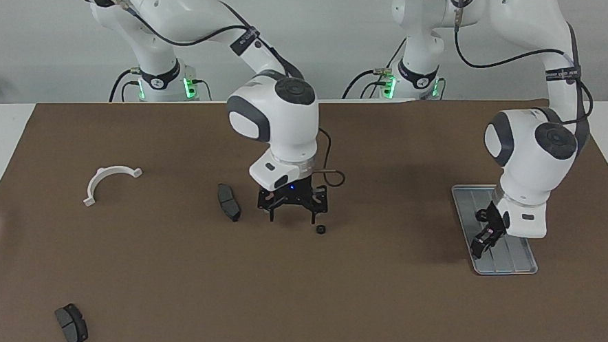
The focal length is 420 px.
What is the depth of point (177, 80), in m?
1.322
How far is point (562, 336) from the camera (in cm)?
86.0
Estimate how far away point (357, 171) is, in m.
1.100
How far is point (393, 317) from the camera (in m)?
0.877
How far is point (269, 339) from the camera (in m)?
0.845
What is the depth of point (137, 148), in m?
1.129
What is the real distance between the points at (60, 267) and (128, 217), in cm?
17.5
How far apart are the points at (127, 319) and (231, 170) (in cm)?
42.8
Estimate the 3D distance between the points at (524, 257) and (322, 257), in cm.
46.1
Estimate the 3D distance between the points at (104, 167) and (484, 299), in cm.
94.7
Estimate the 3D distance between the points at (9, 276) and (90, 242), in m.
0.171
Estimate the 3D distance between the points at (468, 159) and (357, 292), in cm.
49.6
